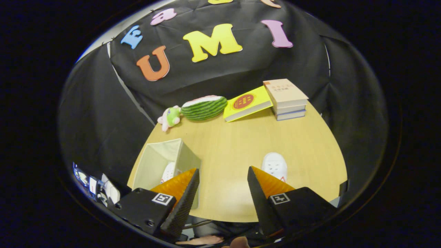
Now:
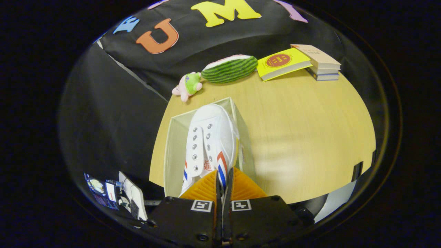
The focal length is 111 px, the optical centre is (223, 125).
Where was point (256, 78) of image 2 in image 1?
[223, 118]
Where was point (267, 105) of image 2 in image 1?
[220, 145]
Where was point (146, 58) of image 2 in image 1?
[142, 82]
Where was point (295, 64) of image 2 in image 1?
[255, 106]
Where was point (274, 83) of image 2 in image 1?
[235, 125]
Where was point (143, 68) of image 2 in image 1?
[139, 91]
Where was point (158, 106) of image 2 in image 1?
[146, 128]
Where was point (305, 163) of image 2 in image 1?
[237, 196]
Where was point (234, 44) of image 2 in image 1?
[213, 83]
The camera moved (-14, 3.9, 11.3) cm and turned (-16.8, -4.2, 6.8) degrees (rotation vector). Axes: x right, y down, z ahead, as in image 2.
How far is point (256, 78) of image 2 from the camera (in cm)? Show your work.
Same point in image 1: (223, 118)
Lens distortion: too large to triangulate
Depth by eye ≈ 50.2 cm
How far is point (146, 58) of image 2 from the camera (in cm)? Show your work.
Same point in image 1: (142, 82)
Lens distortion: too large to triangulate
Depth by eye ≈ 50.3 cm
